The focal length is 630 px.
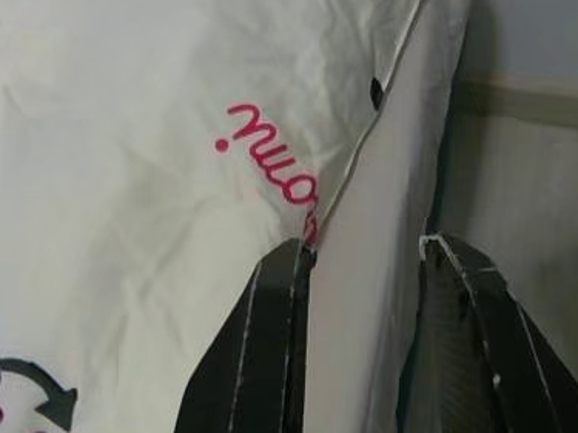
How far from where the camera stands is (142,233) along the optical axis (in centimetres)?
32.1

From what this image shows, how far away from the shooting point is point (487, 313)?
82 mm

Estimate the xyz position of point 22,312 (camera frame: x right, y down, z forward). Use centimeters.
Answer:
(-13.2, 4.7, 31.9)

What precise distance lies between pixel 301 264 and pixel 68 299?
245mm

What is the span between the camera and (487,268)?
0.09 metres

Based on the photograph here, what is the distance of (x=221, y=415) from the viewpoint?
0.07 m

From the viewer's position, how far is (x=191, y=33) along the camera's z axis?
1.163ft

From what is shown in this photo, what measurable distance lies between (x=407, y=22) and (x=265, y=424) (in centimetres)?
41.0

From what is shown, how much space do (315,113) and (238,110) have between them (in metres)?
0.05

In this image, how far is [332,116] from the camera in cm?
37.3

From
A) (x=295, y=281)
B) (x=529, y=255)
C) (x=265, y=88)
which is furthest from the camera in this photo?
(x=529, y=255)

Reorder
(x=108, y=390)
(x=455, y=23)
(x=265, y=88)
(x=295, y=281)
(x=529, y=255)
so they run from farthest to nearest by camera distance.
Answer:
(x=529, y=255), (x=455, y=23), (x=265, y=88), (x=108, y=390), (x=295, y=281)

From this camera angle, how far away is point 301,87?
363 mm

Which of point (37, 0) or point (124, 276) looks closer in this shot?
point (124, 276)

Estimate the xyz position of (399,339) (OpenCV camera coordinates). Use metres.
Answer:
(0.069, 0.076, 0.390)

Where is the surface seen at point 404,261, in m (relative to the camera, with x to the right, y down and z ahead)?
(0.073, 0.027, 0.391)

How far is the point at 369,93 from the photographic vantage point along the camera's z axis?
402 millimetres

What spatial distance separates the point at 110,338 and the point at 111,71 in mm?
145

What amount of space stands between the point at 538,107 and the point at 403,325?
19.99 inches

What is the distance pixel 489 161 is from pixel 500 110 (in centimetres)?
6.9

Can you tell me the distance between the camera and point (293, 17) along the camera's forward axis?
37.0 cm

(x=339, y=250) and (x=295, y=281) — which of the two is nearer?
(x=295, y=281)
